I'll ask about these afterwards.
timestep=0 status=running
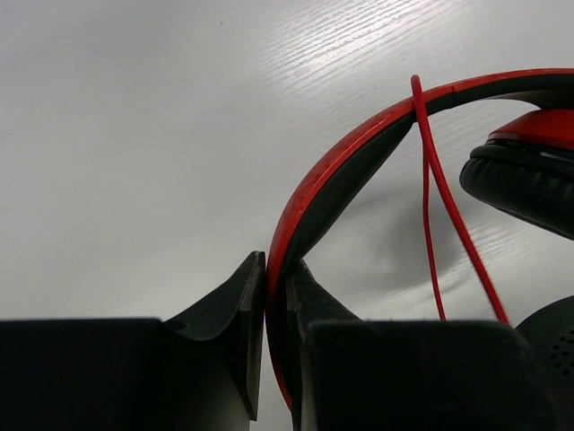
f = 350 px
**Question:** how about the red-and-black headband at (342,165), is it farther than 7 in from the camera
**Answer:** no

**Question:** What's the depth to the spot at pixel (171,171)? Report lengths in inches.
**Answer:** approx. 10.6 in

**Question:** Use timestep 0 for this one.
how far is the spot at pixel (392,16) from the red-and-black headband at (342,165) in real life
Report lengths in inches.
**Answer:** approx. 7.5 in

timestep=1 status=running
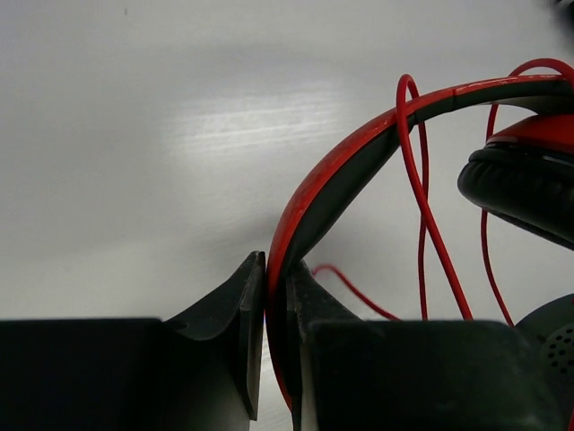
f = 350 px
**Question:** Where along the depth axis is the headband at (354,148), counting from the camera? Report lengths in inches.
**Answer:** approx. 4.4 in

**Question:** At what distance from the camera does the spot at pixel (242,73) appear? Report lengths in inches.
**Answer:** approx. 10.4 in

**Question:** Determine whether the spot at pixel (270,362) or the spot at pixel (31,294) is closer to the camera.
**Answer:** the spot at pixel (31,294)

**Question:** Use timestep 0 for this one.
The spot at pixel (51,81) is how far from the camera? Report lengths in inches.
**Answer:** approx. 10.3 in

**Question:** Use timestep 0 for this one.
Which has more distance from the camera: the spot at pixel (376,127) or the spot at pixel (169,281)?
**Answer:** the spot at pixel (169,281)

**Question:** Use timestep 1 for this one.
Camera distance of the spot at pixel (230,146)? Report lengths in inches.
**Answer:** approx. 10.3 in

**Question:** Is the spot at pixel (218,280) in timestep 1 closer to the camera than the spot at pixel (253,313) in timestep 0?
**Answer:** no

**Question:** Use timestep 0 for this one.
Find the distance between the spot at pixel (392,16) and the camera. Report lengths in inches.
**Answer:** approx. 9.6 in

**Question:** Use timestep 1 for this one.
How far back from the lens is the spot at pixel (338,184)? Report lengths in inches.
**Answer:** approx. 4.5 in

